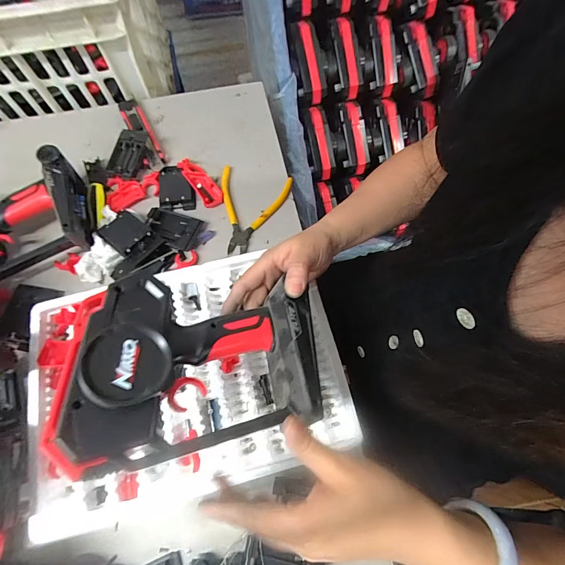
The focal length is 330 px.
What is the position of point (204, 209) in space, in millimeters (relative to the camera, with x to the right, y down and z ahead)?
(-117, -110, 494)

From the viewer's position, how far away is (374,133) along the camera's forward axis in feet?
2.296

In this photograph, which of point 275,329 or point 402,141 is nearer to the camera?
point 275,329

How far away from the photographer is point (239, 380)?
1.311 ft

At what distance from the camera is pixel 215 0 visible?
161.1 centimetres

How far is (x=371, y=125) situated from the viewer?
27.40 inches

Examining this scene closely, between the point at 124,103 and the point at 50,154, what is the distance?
0.193 metres

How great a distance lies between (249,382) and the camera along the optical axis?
38.2cm

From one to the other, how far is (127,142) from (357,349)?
0.479m

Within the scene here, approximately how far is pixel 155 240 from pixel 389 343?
1.143ft

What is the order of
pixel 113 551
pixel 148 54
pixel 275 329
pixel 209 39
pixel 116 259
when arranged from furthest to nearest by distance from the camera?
pixel 209 39 → pixel 148 54 → pixel 116 259 → pixel 113 551 → pixel 275 329

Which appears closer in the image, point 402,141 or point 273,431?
point 273,431

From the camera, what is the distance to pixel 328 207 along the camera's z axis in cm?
69.8

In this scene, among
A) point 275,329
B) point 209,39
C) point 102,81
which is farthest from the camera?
point 209,39

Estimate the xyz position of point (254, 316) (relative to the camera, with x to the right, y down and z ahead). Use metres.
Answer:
(-0.026, 0.031, 0.303)

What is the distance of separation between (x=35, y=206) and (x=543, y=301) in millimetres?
561

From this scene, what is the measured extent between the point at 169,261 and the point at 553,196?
0.433 metres

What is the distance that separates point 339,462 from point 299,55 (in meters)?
0.681

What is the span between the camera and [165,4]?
5.976 feet

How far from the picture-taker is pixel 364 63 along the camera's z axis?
659 mm

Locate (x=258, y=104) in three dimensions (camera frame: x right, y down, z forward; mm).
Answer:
(-43, -317, 583)

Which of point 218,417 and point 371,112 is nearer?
point 218,417

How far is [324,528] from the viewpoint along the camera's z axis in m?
0.204
